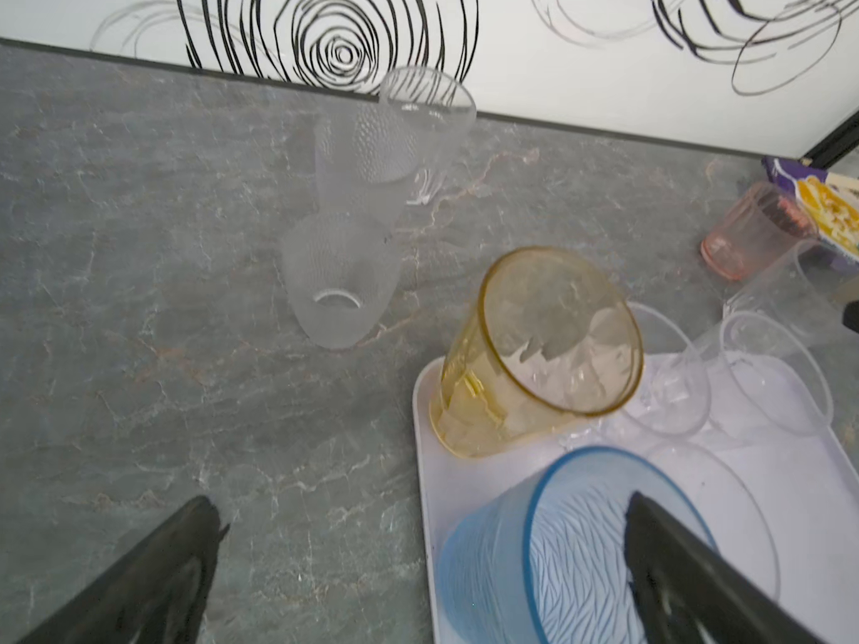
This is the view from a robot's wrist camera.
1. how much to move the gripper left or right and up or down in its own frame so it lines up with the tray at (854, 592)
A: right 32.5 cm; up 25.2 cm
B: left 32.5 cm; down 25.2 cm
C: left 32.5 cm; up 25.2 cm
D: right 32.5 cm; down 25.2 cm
D
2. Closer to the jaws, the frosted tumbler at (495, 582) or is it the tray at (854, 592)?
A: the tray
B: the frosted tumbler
B
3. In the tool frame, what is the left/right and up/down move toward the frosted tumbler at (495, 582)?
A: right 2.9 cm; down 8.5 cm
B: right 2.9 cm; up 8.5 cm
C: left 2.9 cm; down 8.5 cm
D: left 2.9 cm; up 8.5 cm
A
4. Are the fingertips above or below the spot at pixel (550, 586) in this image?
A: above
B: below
A
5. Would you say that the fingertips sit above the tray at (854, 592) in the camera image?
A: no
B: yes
B
